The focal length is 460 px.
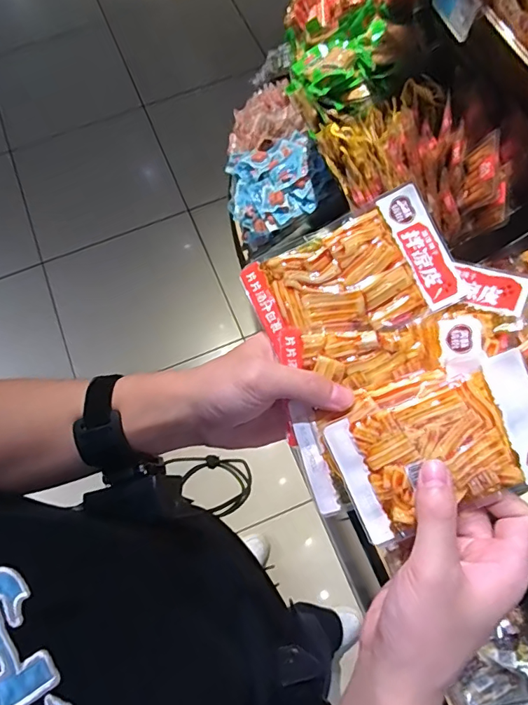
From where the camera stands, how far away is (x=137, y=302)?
189.9cm

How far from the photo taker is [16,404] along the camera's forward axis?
1.075 ft

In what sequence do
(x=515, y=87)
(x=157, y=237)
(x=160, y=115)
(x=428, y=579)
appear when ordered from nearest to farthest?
(x=428, y=579)
(x=515, y=87)
(x=157, y=237)
(x=160, y=115)

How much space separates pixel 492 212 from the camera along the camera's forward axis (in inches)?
24.31

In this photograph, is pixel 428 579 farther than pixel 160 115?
No

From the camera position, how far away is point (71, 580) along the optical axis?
273 millimetres

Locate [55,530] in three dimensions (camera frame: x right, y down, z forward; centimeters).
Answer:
(-14.1, 12.0, 31.0)

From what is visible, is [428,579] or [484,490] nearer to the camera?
[428,579]

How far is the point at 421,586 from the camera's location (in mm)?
237

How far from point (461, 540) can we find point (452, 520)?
1.96 inches

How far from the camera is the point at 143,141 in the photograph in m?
2.060

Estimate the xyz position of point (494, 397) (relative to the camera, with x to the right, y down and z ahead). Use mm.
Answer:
(134, 27, 268)

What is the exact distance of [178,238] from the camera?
187.2 centimetres

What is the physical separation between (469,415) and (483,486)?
0.043 metres

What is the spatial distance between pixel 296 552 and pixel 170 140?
1.858m

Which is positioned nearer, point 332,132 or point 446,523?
point 446,523

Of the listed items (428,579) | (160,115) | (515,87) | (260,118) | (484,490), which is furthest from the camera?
(160,115)

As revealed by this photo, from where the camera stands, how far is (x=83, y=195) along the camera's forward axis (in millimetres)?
2153

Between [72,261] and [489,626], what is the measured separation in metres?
1.846

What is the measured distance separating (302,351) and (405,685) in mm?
190

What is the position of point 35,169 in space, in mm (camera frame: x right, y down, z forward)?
(-971, -772, 2002)

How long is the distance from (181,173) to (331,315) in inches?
87.30

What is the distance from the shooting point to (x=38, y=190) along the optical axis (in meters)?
2.062
